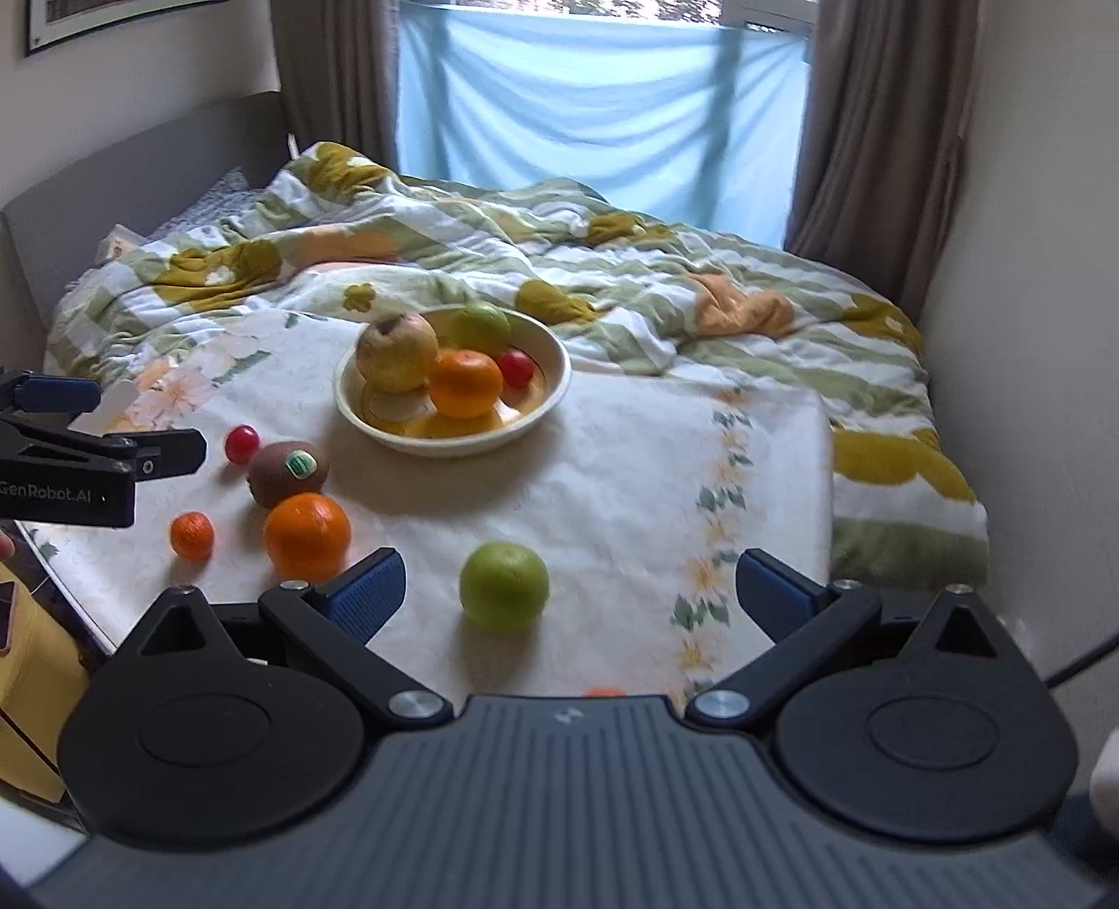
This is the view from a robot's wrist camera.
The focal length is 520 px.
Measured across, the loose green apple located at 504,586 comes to 4.9 centimetres.
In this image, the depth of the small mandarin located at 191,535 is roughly 28.0 centimetres.
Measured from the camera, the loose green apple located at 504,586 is 26.3 centimetres away.
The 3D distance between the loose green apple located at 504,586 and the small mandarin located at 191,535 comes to 22.1 centimetres.
